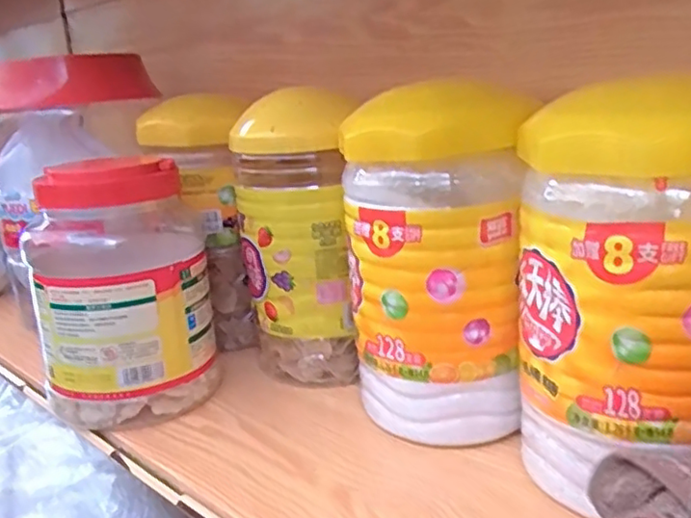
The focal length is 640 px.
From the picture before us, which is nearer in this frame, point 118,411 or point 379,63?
point 118,411

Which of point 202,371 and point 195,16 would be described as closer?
point 202,371

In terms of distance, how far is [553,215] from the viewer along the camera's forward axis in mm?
369

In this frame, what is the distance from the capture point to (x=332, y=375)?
0.583 meters

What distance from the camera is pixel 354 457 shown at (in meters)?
0.474

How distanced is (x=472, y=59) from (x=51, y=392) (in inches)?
18.83

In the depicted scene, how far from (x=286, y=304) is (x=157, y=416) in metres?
0.145

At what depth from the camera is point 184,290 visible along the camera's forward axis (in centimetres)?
52.5

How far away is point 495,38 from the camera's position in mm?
520

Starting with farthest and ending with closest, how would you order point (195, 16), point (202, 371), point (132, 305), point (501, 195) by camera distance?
point (195, 16), point (202, 371), point (132, 305), point (501, 195)

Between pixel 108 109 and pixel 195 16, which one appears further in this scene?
pixel 195 16

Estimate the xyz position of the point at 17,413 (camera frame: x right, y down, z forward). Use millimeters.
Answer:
(-342, 161, 643)

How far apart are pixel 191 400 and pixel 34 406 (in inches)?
8.40

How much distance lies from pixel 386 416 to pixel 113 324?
0.745ft

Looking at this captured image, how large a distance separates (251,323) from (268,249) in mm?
147

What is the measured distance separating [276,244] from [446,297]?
0.550 ft

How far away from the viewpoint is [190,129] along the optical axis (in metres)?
0.623

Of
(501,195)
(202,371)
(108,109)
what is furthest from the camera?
(108,109)

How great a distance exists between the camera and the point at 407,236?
1.418 feet

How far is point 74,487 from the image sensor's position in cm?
60.1

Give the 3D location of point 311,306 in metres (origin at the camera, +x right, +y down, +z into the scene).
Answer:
(-0.029, 0.041, 0.552)

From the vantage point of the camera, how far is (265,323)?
0.586m

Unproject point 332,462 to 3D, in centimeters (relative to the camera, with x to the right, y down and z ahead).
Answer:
(-1.0, 15.1, 47.0)
